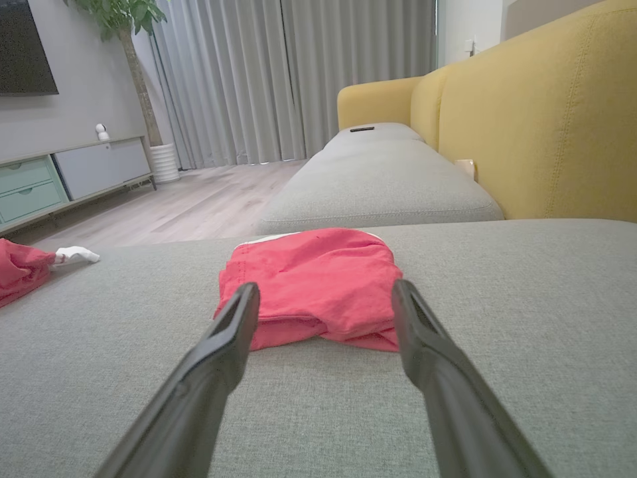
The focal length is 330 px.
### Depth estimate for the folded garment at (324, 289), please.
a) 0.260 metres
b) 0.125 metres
a)

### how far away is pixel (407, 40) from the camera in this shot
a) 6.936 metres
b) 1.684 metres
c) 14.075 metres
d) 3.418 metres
d)

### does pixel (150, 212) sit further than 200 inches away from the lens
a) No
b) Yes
a)

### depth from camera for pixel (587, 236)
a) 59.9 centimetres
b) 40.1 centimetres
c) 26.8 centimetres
b)

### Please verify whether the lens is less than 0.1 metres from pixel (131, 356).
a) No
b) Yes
a)

